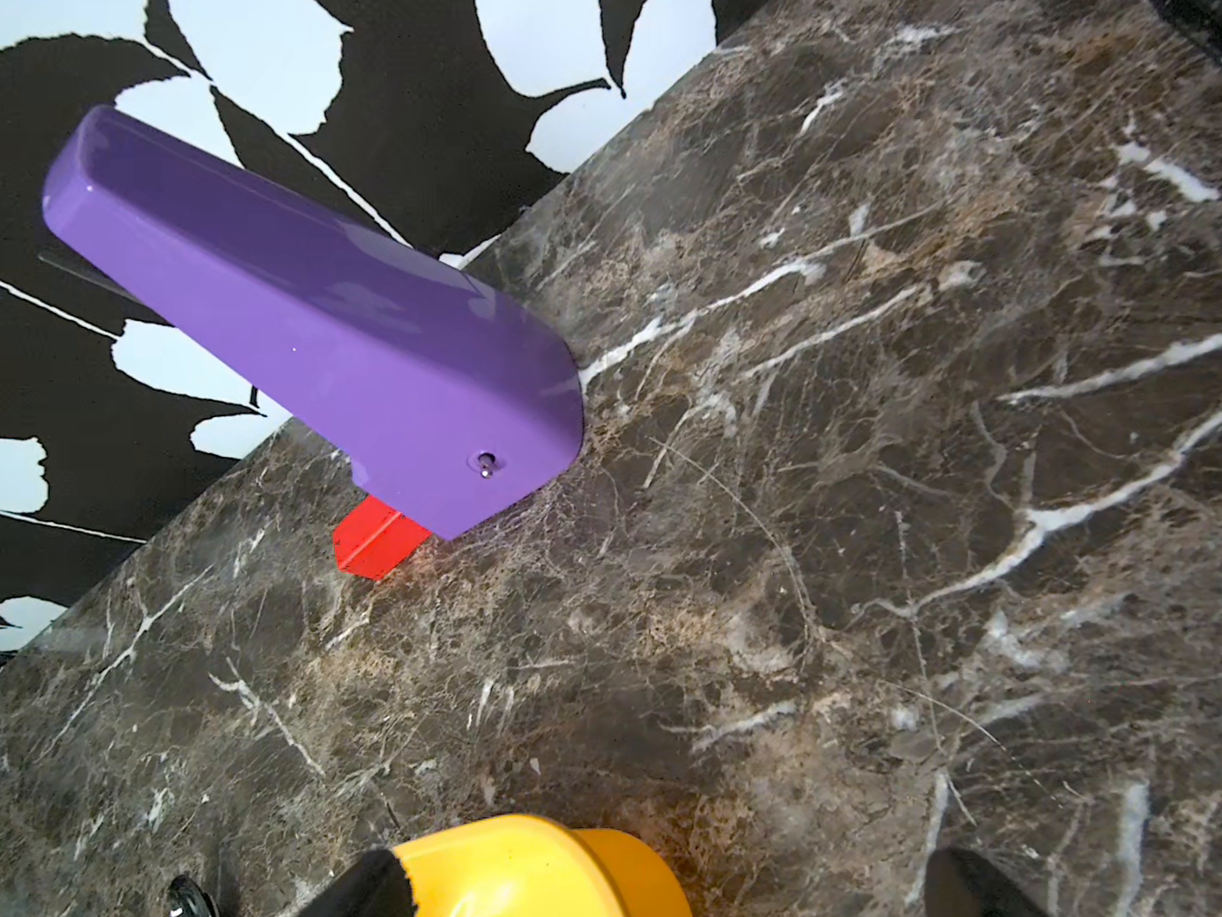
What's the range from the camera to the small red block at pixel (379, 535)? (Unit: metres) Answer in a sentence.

Relative to the camera, the small red block at pixel (379, 535) sits at a depth of 0.346 m.

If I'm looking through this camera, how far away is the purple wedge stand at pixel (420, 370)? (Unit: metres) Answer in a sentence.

The distance between the lens and the purple wedge stand at pixel (420, 370) is 0.253 m.

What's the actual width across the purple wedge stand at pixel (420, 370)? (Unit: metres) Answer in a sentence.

Width-wise, the purple wedge stand at pixel (420, 370) comes in at 0.080 m.

